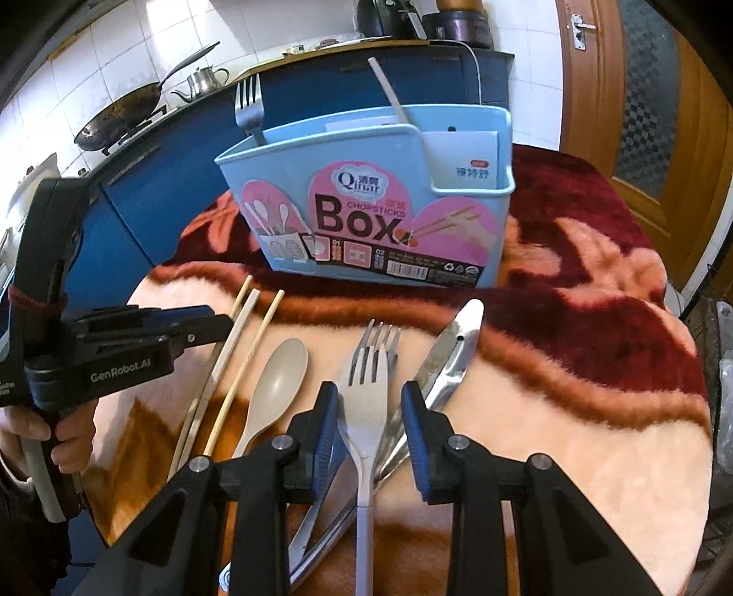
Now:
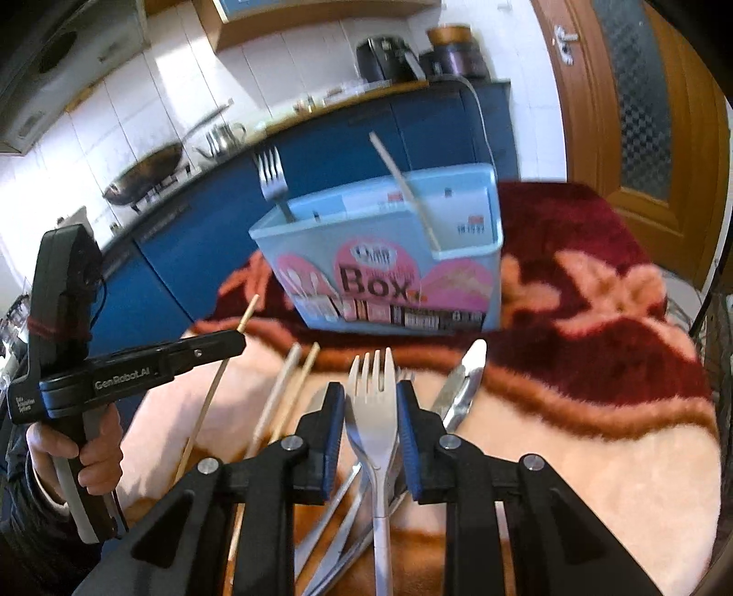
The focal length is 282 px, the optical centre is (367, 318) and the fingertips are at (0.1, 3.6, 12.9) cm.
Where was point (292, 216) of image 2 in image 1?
[266, 145]
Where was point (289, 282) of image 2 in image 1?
[255, 215]
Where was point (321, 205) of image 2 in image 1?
[301, 130]
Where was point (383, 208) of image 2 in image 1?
[379, 127]
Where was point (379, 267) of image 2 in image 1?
[364, 198]
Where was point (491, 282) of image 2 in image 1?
[496, 231]
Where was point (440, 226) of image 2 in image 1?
[439, 164]
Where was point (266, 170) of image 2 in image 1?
[243, 97]
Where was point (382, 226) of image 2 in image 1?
[375, 147]
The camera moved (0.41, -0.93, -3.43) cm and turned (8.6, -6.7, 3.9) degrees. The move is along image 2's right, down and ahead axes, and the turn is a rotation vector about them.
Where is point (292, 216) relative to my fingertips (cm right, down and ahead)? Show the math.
In image 1: (266, 145)
Lens distortion: too large to triangulate
Depth ~ 25.3 cm
Right of the camera ~ -7.3 cm
Down from the camera ~ -9.8 cm
Offset = (right, down, depth) - fingertips = (-7.3, -9.8, 25.3) - (0.1, 3.6, 12.9) = (-7.4, -13.4, 12.4) cm
Would closing now pinch that exact spot? no
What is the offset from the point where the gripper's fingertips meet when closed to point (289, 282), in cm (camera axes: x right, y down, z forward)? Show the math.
In image 1: (255, 215)
Lens distortion: too large to triangulate
Depth ~ 23.5 cm
Right of the camera ~ -6.7 cm
Down from the camera ~ -3.1 cm
Offset = (right, down, depth) - fingertips = (-6.7, -3.1, 23.5) - (0.1, 3.6, 12.9) = (-6.8, -6.7, 10.6) cm
Would closing now pinch that exact spot? no
